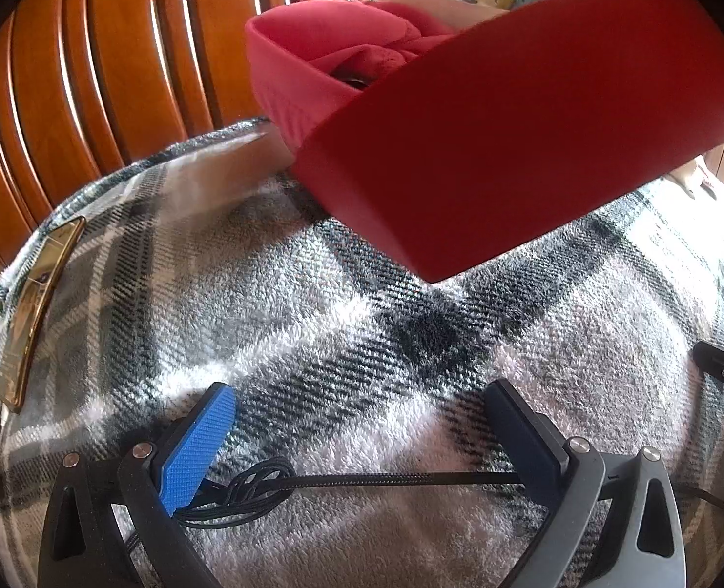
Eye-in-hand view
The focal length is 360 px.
Query: 0.14 m — is point column 497, row 550 closer than that to the camera?
[A] No
[B] Yes
Result: B
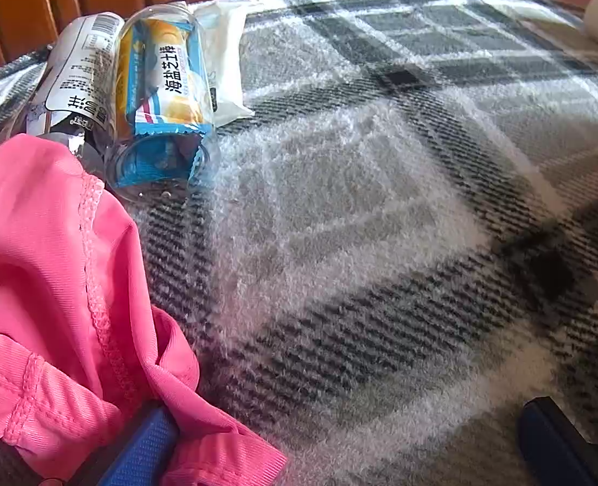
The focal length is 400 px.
Query: 0.17 m — is point column 489, row 49 closer than that to the camera?
[A] Yes
[B] No
Result: B
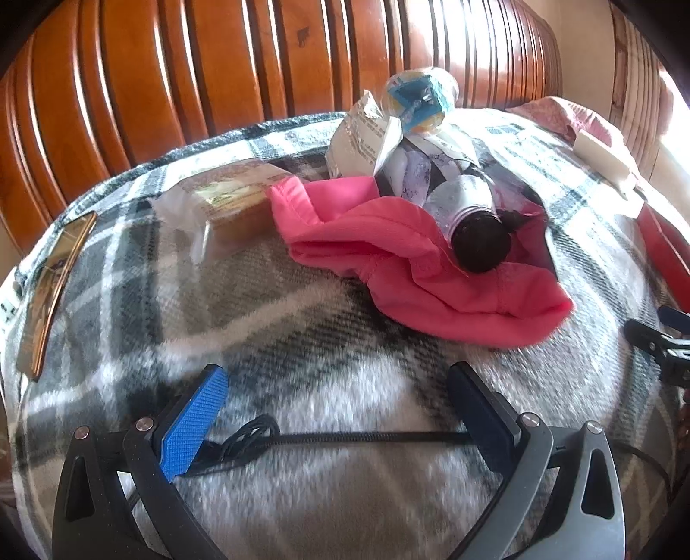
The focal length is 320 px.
Query: 0.1 m — is the wrapped snack at column 233, row 202 closer than that to the camera?
[A] No
[B] Yes
Result: A
